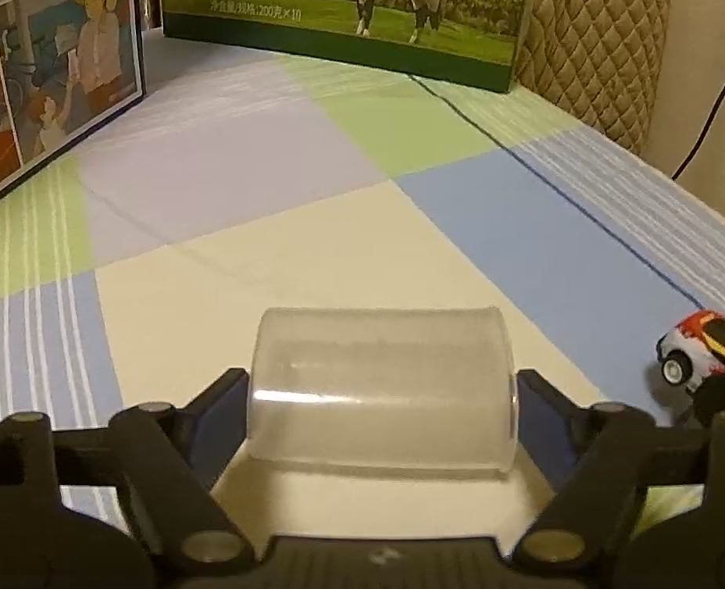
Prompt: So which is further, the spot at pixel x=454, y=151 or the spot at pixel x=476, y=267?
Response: the spot at pixel x=454, y=151

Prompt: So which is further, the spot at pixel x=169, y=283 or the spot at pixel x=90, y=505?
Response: the spot at pixel x=169, y=283

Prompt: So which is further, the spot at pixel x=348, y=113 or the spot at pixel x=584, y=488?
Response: the spot at pixel x=348, y=113

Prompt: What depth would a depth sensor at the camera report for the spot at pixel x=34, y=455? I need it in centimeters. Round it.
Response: 8 cm

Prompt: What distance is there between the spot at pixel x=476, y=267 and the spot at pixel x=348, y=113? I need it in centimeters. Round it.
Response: 14 cm

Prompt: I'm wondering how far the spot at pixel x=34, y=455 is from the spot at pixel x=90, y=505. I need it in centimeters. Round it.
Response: 8 cm

